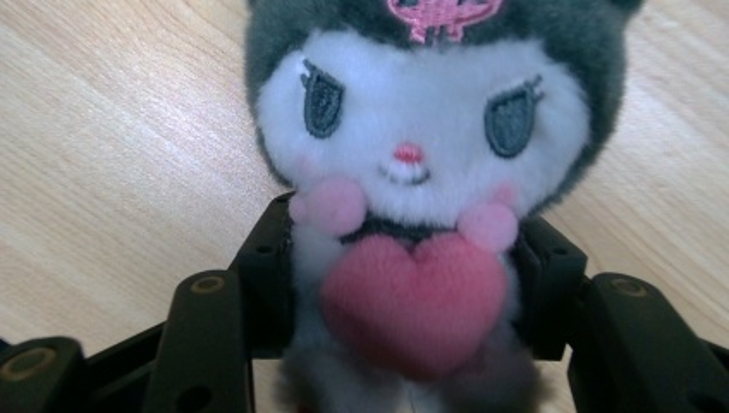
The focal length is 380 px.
Query: To reach the pink heart, which vertical direction in the picture must the small plush doll travel?
Result: Down.
Query: Given a maximum jaw aperture of 5 cm, is the pink heart narrow enough to be grasped between the jaws?
Result: Yes.
